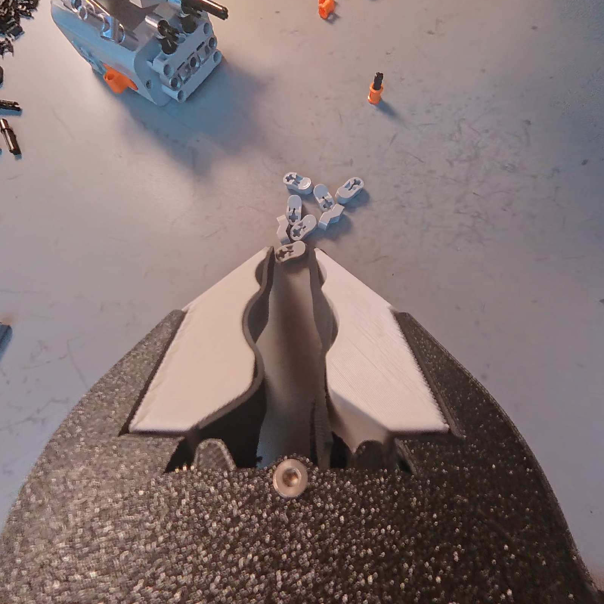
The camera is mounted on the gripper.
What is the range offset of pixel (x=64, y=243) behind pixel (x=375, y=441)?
0.099 m
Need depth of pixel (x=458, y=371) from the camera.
0.079 m
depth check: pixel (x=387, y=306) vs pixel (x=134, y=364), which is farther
pixel (x=387, y=306)
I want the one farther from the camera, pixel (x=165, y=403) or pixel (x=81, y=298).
pixel (x=81, y=298)
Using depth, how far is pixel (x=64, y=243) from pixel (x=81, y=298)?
0.035 m
